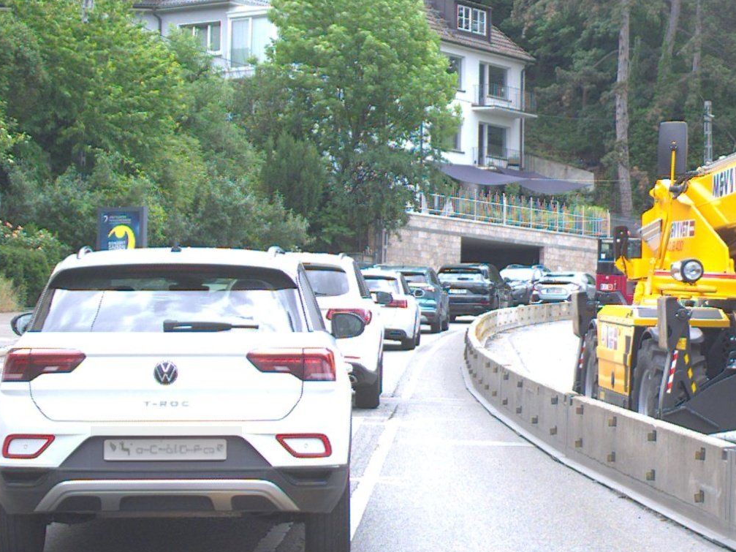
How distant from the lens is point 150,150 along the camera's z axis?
67.3 m

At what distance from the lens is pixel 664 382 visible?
19.2 meters

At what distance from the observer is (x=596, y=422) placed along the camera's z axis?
63.2ft

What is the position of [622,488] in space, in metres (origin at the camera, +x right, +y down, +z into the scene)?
(1.76, 1.46, 17.27)

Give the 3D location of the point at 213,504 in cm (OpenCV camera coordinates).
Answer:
(-70, 102, 1130)

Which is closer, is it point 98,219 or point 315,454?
point 315,454

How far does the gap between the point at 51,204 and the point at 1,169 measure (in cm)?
486

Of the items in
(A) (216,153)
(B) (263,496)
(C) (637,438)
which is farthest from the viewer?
(A) (216,153)

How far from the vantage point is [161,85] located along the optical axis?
67767 millimetres

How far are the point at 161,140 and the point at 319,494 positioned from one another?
2212 inches

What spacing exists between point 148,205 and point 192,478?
54.2 m

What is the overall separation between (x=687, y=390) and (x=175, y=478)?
23.6 ft

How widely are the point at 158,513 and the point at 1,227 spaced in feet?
157

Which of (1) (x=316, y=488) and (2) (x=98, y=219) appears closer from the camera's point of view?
(1) (x=316, y=488)

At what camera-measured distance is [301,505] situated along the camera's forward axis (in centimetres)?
1144

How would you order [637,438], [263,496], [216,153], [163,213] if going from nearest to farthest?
[263,496] < [637,438] < [163,213] < [216,153]

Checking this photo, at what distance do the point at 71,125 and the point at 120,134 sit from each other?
1295mm

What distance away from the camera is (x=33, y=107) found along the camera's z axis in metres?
67.9

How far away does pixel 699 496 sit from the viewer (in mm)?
15144

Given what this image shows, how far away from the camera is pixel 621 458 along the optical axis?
1809cm

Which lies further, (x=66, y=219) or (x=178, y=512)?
(x=66, y=219)

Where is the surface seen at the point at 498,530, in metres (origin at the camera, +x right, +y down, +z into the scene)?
(0.74, 1.43, 14.14)

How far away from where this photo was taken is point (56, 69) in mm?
65096
